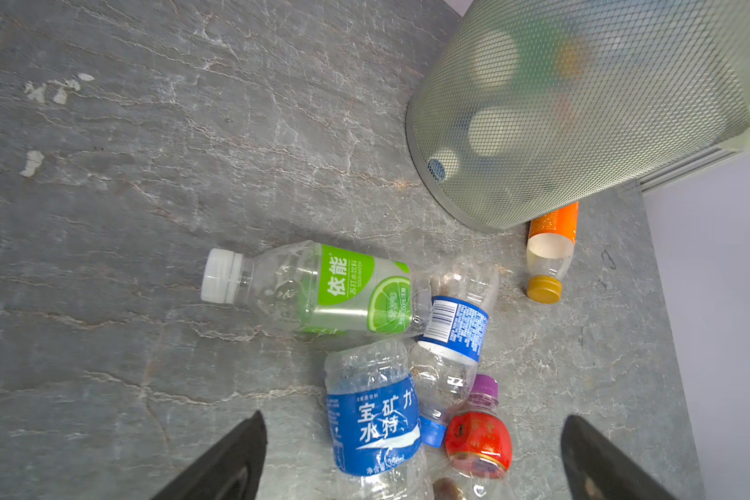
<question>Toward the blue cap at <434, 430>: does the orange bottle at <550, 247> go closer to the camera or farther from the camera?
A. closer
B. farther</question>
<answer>A. closer</answer>
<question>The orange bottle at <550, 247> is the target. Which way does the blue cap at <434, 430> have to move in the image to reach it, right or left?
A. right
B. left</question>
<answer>A. right</answer>
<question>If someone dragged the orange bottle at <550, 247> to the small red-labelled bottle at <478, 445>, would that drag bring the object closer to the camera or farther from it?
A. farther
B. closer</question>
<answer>B. closer</answer>
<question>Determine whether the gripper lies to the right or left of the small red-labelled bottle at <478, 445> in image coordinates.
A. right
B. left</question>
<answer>B. left</answer>
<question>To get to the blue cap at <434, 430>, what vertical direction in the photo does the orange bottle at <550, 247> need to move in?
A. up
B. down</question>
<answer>B. down</answer>
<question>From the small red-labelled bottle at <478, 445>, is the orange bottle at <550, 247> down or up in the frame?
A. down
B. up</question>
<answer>B. up</answer>
